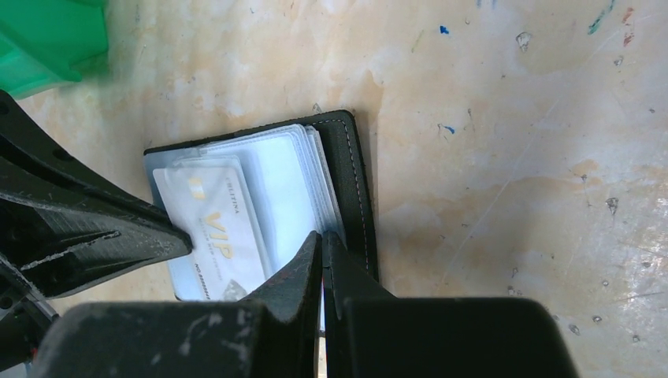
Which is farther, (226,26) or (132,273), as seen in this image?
(132,273)

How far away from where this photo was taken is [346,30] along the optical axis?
138mm

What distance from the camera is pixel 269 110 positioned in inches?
6.56

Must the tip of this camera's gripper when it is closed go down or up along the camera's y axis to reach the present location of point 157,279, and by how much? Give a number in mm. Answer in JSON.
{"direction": "down", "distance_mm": 45}

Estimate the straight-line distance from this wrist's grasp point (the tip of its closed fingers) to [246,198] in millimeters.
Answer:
42

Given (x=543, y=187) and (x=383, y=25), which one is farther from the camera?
(x=383, y=25)

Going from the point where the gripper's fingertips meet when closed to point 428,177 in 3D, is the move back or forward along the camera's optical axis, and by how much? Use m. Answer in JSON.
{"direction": "back", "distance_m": 0.020}

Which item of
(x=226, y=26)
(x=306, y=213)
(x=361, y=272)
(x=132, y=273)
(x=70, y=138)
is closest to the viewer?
(x=361, y=272)

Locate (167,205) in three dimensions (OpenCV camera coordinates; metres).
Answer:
(-0.090, 0.008, 0.183)

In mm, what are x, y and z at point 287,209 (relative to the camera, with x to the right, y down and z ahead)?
(-21, 8, 154)

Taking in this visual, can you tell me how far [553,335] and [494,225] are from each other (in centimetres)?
9.3

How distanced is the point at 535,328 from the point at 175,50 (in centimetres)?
22.2

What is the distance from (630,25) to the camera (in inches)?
3.61

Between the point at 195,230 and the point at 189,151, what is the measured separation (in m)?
0.04

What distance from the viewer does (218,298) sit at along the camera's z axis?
0.619ft

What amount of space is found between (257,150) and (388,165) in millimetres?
59

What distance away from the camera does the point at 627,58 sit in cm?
9.3

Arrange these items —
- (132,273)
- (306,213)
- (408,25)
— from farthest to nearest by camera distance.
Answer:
(132,273) → (306,213) → (408,25)

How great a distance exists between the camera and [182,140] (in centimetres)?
20.8

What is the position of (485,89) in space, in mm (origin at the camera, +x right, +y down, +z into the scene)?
(51, -34, 113)

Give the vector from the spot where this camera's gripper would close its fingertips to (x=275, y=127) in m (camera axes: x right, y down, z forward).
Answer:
(-0.023, -0.050, 0.007)

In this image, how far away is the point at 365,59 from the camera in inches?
5.33

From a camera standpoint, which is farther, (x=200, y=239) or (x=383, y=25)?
(x=200, y=239)

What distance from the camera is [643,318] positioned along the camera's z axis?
0.10 m

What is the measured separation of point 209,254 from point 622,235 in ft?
0.57

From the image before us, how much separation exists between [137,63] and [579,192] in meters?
0.25

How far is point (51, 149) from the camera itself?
0.17 m
